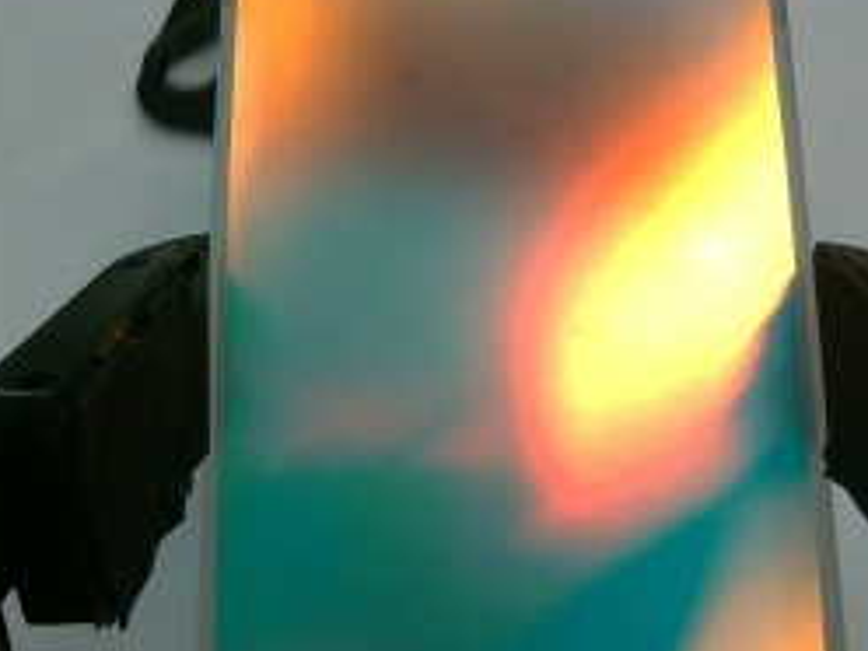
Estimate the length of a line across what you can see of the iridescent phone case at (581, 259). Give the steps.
Actual span ≈ 6.7 cm
Edge pixels: (218, 259), (799, 259)
Span in pixels = 799 - 218 = 581 px
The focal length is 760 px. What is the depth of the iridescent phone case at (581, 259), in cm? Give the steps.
Depth = focal length * actual span / span in pixels = 760 * 6.7 / 581 = 8.8 cm
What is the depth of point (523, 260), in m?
0.087
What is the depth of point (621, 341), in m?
0.086
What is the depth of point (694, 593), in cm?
8.5
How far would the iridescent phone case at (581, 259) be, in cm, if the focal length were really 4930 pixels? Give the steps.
Depth = focal length * actual span / span in pixels = 4930 * 6.7 / 581 = 56.9 cm
